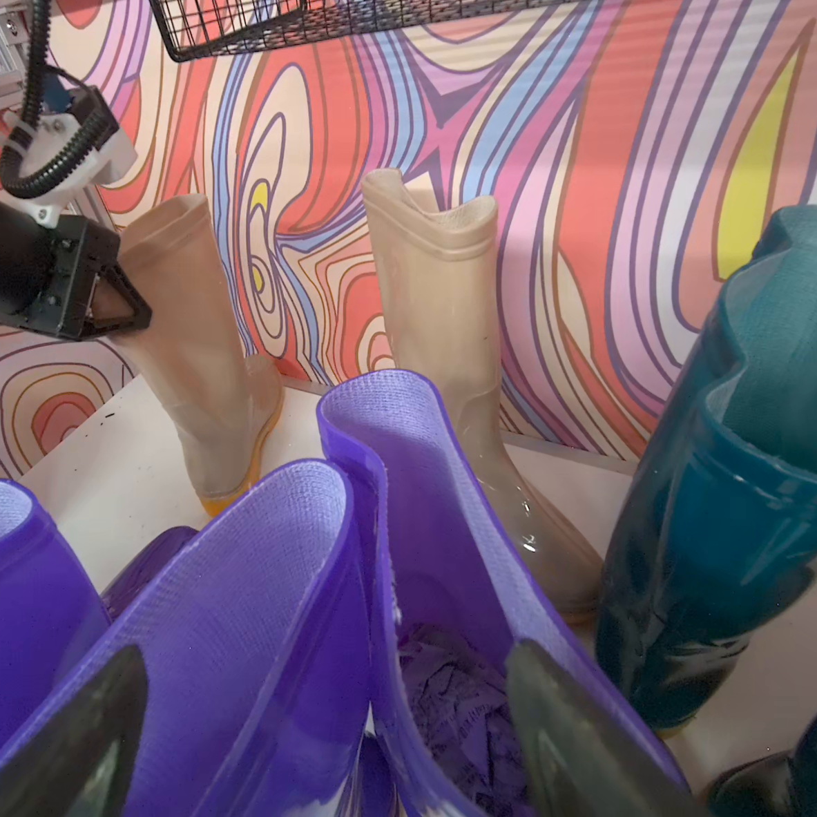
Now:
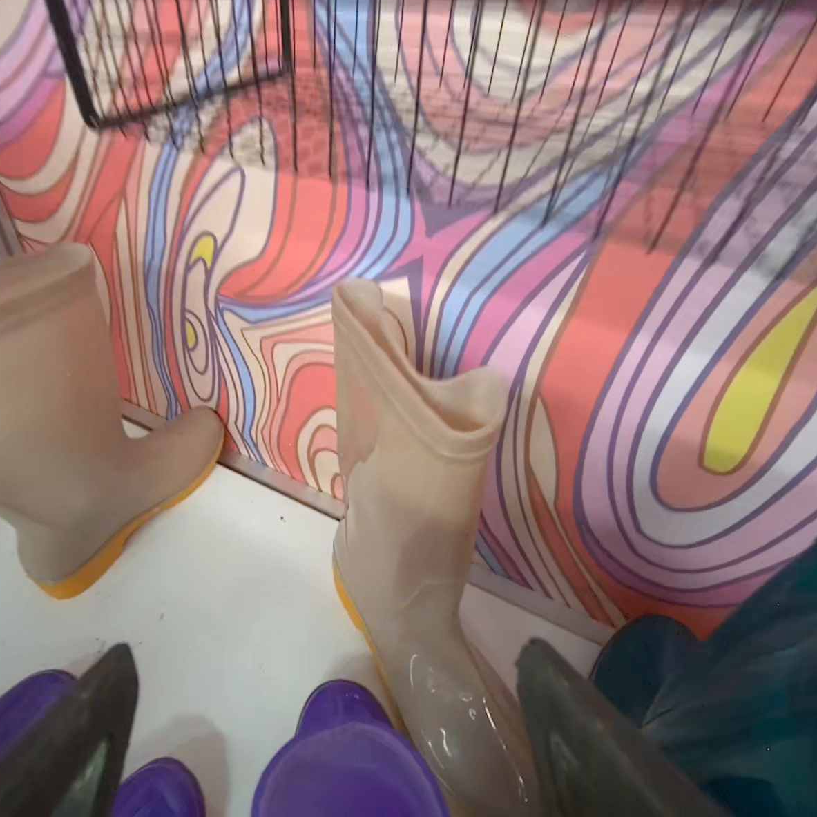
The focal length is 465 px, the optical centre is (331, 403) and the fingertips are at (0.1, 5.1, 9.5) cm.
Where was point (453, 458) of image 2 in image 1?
[458, 255]
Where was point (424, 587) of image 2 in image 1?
[465, 408]
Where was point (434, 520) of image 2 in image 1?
[458, 331]
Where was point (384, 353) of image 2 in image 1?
[400, 203]
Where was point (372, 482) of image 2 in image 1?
[409, 327]
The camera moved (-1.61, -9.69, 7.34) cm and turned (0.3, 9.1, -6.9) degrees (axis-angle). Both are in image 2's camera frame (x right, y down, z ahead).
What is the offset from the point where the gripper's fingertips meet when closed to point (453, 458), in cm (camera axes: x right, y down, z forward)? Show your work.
Same point in image 1: (458, 255)
Lens distortion: small, but non-square pixels can throw off triangulation
Depth: about 21.5 cm
Right of the camera: about 5.7 cm
Down from the camera: about 2.4 cm
From the fingertips = (right, down, depth) - fingertips = (5.7, 2.4, 21.5) - (0.1, 5.1, 9.5) = (5.6, -2.7, 12.0) cm
If I closed now, would that point be between the fingertips? no
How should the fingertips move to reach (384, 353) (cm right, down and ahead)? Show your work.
Same point in image 1: (400, 203)
Lens distortion: small, but non-square pixels can throw off triangulation
Depth: about 24.8 cm
Right of the camera: about 2.8 cm
Down from the camera: about -2.5 cm
From the fingertips = (right, down, depth) - fingertips = (2.8, -2.5, 24.8) - (0.1, 5.1, 9.5) = (2.7, -7.6, 15.3) cm
If I closed now, would that point be between the fingertips? no
